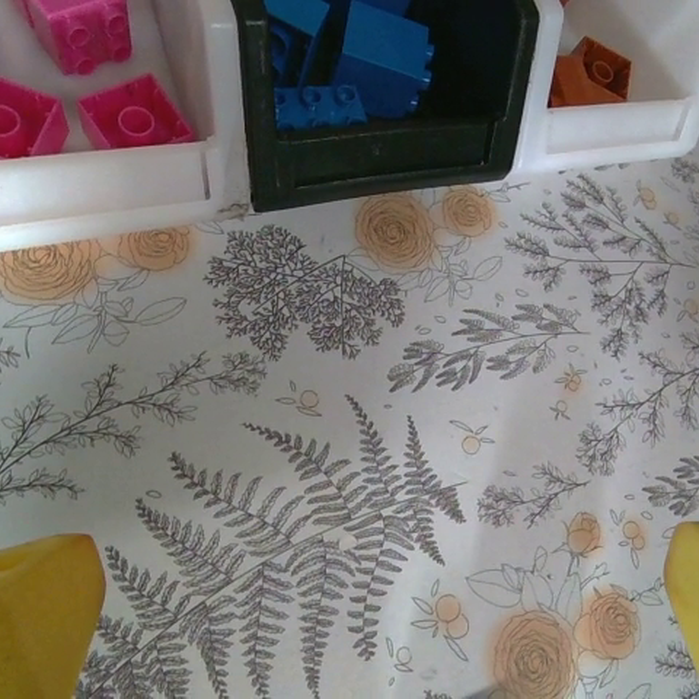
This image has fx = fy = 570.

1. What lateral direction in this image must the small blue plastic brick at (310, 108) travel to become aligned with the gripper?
right
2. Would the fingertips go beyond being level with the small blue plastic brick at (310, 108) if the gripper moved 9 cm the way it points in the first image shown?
no
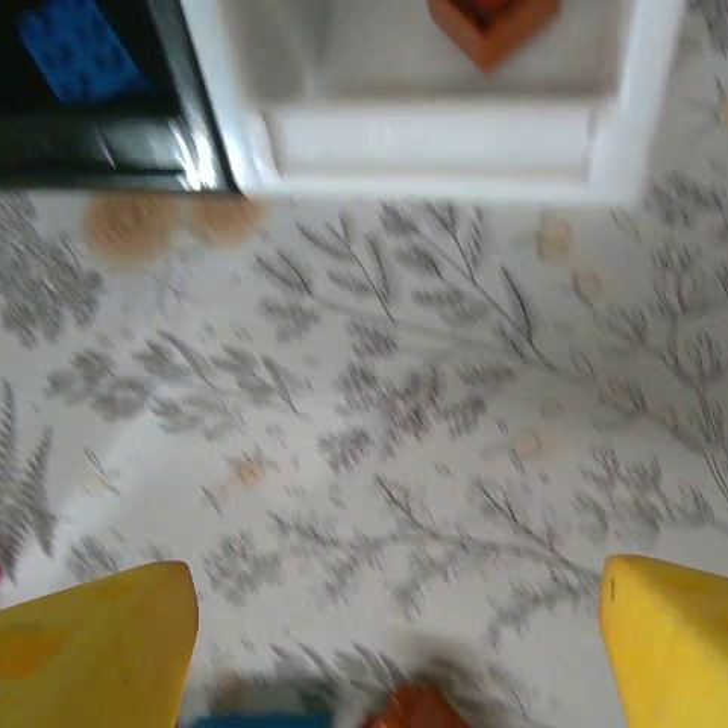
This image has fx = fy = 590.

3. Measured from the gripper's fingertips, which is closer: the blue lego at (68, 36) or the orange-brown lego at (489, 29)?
the orange-brown lego
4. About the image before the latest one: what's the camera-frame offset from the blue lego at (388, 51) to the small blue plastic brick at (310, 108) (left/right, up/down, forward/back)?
left 3 cm, down 3 cm and back 1 cm
